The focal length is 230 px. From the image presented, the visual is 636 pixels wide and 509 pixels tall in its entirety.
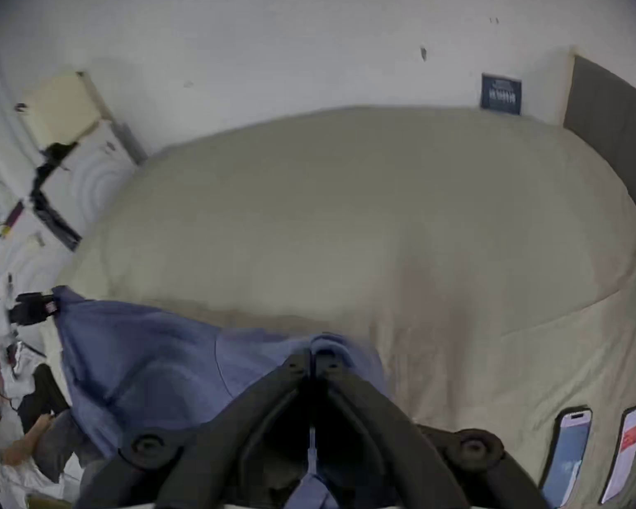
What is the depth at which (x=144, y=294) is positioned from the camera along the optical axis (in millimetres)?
412

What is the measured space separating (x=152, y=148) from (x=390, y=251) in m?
1.537

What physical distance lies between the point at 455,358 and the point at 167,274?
526 millimetres

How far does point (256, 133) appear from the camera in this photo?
790mm

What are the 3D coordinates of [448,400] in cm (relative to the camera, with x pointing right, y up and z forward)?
(14.9, -16.8, 20.9)

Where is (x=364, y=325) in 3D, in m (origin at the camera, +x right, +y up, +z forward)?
(0.060, -0.091, 0.289)

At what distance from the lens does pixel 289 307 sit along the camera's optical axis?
1.075ft

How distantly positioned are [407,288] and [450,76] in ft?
2.655

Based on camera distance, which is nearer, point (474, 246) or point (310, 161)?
point (474, 246)

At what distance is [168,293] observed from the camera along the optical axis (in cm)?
39.7

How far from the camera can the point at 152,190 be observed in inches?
28.55

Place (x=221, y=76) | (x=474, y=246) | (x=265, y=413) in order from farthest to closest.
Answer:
1. (x=221, y=76)
2. (x=474, y=246)
3. (x=265, y=413)

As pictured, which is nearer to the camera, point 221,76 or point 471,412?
point 471,412

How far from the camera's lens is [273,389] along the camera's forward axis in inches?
2.97

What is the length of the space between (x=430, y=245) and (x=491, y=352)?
18.0 cm

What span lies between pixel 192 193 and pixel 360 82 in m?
0.697

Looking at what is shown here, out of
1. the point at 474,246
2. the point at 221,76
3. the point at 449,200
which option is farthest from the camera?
the point at 221,76

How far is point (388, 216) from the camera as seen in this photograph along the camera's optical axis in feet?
1.263

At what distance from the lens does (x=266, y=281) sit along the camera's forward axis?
1.191ft

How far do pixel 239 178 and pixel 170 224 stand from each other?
22.5 centimetres

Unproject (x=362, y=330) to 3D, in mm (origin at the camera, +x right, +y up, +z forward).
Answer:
(57, -96, 286)

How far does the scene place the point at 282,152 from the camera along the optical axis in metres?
0.619

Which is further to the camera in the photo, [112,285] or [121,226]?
[121,226]
